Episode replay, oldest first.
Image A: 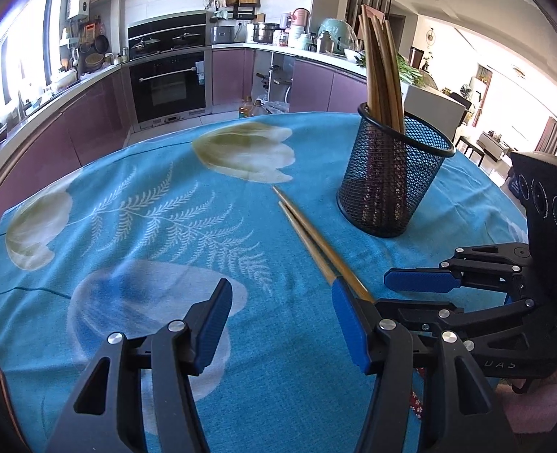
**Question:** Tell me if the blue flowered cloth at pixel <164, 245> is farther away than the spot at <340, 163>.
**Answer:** no

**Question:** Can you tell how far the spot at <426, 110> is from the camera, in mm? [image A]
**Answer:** approx. 640 millimetres

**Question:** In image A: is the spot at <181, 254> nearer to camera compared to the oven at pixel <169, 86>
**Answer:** yes

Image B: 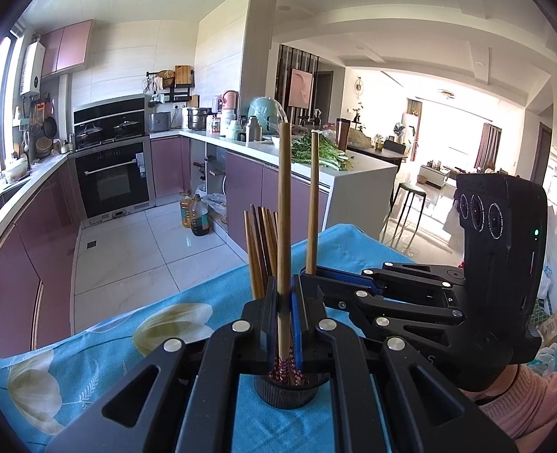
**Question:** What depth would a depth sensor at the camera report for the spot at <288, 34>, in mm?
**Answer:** approx. 2369 millimetres

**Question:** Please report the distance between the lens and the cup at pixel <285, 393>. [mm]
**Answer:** approx. 176 millimetres

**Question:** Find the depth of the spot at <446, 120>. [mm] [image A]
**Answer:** approx. 732 millimetres

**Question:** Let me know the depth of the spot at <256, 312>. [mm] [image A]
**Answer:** approx. 136 millimetres

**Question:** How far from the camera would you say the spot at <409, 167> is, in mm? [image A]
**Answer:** approx. 136 millimetres

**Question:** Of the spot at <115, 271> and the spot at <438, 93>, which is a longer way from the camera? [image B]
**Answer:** the spot at <438, 93>

